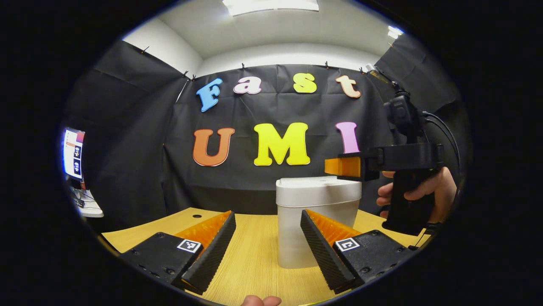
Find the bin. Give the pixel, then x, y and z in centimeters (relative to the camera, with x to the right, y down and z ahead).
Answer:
(298,232), at (5.6, 17.5, 22.4)

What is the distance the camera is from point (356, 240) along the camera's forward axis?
60 mm

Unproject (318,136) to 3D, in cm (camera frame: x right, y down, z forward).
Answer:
(29.3, -12.4, 76.4)

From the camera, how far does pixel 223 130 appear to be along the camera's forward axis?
2.727 feet

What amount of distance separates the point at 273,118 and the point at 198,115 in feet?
1.875

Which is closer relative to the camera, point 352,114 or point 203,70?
point 352,114

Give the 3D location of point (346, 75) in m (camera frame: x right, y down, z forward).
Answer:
(0.644, -0.753, 0.807)

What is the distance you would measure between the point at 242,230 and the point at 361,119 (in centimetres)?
100.2

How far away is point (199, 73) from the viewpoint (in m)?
1.041

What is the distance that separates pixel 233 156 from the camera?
800mm

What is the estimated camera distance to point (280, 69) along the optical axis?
89.6cm

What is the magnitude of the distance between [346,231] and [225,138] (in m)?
0.841

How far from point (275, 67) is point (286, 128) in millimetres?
649

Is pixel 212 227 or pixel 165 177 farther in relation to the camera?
pixel 165 177

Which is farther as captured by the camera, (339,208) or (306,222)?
(339,208)

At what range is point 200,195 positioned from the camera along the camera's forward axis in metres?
0.749

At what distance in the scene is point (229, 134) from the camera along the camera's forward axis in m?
0.825

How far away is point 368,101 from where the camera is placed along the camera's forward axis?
73.6cm
